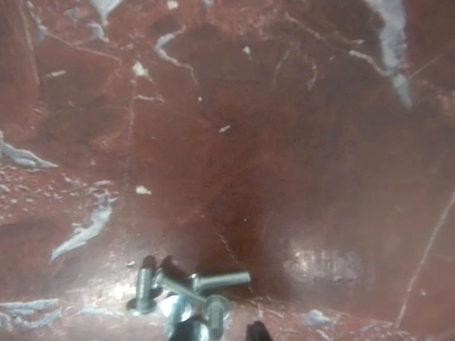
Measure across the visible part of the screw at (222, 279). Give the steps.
Actual size ≈ 2.3 cm
Opposite edges: (192, 283), (250, 276)
Size in the image = √((250 − 192)² + (283 − 276)²) = 58 px
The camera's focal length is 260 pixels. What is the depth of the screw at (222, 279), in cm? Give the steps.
Distance from the camera = focal length × actual size / size in the image = 260 × 2.3 / 58 = 10.3 cm
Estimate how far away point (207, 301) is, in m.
0.11
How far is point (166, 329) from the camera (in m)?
0.11
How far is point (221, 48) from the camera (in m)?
0.09
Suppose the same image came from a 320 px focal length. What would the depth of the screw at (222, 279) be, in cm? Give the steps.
Distance from the camera = focal length × actual size / size in the image = 320 × 2.3 / 58 = 12.7 cm
